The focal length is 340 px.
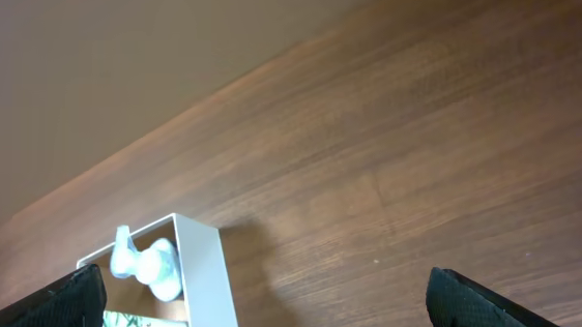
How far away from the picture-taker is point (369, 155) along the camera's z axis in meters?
0.472

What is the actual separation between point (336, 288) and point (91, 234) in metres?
0.494

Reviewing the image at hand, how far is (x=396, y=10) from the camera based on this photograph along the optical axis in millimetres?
550

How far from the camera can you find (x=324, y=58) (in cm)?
57.0

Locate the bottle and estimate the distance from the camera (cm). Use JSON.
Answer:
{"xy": [148, 264], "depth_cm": 39.0}

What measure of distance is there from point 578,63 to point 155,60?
58.8 cm

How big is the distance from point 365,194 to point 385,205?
31mm

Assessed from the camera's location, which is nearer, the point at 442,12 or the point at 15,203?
the point at 442,12

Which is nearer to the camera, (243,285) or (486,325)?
(486,325)

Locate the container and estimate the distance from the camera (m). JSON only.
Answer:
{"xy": [205, 284], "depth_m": 0.429}

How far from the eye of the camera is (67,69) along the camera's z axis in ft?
1.688

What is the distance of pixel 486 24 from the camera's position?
47.9cm

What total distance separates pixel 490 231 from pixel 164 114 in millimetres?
574

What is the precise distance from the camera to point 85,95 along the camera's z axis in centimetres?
56.3

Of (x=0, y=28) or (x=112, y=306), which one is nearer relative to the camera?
(x=0, y=28)

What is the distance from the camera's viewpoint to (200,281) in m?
0.422

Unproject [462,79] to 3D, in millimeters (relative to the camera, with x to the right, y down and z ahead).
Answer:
(231, -114, 462)

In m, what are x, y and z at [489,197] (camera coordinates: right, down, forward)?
(0.227, 0.038, 0.395)

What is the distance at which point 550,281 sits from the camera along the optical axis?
34.6 cm
